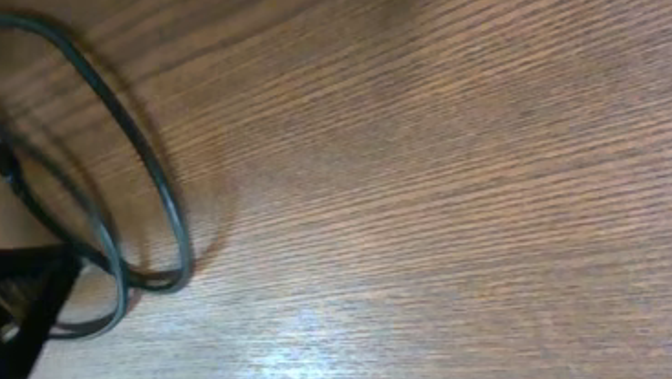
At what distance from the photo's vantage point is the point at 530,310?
20.1 cm

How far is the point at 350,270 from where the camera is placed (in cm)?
22.5

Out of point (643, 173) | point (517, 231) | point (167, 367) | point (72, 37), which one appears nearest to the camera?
point (643, 173)

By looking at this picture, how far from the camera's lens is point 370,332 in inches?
9.19

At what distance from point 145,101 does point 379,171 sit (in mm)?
101

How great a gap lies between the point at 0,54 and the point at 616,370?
27.8 cm

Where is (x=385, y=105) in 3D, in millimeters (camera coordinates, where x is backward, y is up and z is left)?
(-193, 27, -15)

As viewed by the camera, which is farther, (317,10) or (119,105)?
(119,105)

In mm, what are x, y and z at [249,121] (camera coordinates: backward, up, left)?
(-217, 25, 32)

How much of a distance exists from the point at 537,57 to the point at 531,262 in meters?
0.065

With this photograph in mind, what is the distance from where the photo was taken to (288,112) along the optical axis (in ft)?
0.682

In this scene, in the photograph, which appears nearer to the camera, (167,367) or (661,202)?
(661,202)

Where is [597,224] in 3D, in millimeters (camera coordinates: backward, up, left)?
(-181, -10, -75)

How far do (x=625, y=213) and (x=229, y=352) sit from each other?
6.97 inches

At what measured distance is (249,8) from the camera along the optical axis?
0.198 metres

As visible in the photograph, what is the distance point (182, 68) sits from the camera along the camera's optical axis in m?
0.220

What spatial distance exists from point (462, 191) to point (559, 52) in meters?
0.051

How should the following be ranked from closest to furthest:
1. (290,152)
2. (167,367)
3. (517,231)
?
(517,231) → (290,152) → (167,367)

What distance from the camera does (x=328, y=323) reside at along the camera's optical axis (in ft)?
0.789

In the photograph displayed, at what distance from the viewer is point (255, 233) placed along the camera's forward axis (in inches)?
9.35

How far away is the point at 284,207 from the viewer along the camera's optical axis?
226 millimetres

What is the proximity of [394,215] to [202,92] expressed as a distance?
84mm

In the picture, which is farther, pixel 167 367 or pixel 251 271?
pixel 167 367
